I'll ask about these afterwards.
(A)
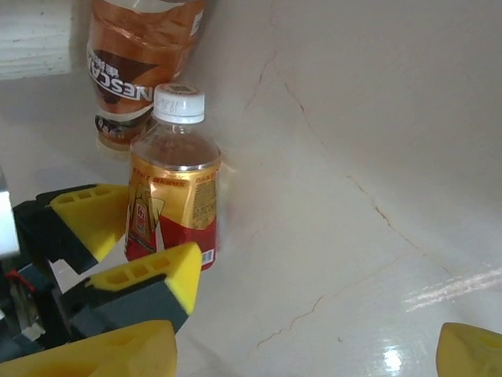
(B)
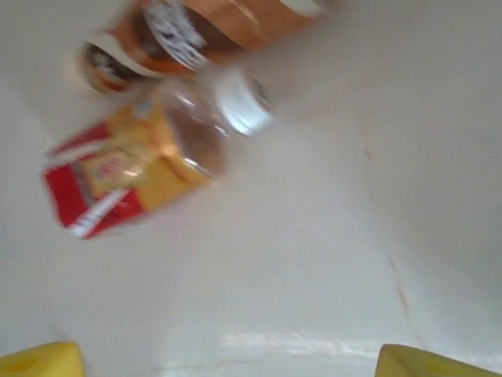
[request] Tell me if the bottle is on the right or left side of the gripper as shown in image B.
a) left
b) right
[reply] a) left
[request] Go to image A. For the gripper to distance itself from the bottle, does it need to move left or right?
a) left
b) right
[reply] b) right
